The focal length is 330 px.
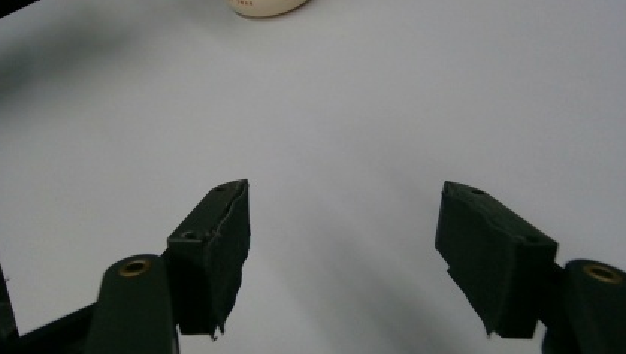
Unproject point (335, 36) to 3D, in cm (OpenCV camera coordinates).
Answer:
(1.9, -12.0, 27.7)

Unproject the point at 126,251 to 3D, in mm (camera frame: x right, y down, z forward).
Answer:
(-119, 48, 206)

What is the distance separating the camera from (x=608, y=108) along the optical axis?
0.617 ft

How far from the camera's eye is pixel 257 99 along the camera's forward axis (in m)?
0.26

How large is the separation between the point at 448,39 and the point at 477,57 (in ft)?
0.09

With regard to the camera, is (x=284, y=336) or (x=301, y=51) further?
(x=301, y=51)

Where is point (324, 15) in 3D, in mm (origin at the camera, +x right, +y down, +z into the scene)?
(11, -148, 296)

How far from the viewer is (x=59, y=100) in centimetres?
31.7

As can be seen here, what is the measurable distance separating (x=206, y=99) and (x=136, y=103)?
2.80 inches

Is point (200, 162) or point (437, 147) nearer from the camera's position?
point (437, 147)

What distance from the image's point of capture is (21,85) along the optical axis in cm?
34.8

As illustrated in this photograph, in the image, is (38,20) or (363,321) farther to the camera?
(38,20)

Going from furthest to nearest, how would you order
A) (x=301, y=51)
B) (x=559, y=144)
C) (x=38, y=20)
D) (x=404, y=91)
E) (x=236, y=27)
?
(x=38, y=20), (x=236, y=27), (x=301, y=51), (x=404, y=91), (x=559, y=144)

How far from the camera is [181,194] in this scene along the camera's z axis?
221 mm

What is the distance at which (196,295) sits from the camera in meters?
0.07

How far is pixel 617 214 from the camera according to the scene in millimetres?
157

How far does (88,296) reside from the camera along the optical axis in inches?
7.62

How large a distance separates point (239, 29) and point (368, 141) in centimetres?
19.2

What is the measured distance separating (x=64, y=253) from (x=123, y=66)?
0.650 feet

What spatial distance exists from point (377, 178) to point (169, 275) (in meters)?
0.14

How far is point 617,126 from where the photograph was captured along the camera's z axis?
18.1 centimetres

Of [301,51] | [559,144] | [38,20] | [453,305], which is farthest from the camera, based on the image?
[38,20]

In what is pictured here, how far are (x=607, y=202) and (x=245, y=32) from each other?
0.30 m
